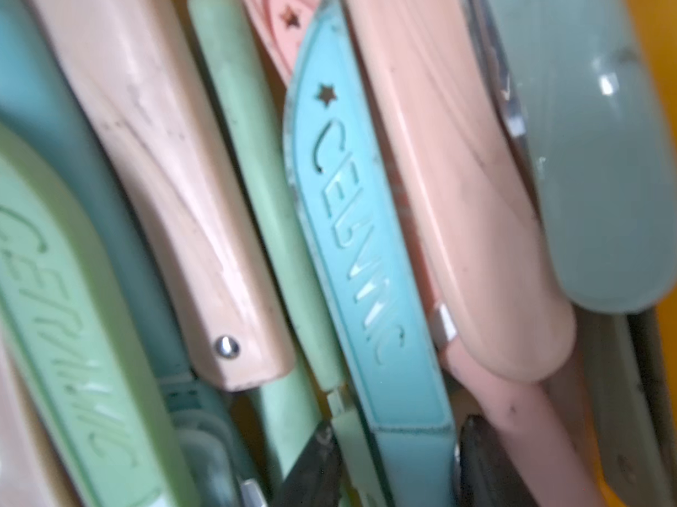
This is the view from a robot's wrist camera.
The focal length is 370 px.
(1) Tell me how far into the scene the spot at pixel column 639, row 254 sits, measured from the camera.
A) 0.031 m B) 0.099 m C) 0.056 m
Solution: C
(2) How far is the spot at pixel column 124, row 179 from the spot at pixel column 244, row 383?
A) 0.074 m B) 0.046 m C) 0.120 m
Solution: B
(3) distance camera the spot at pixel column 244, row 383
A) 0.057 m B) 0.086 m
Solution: B
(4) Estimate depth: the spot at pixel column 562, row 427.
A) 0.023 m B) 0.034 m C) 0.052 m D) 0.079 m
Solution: D
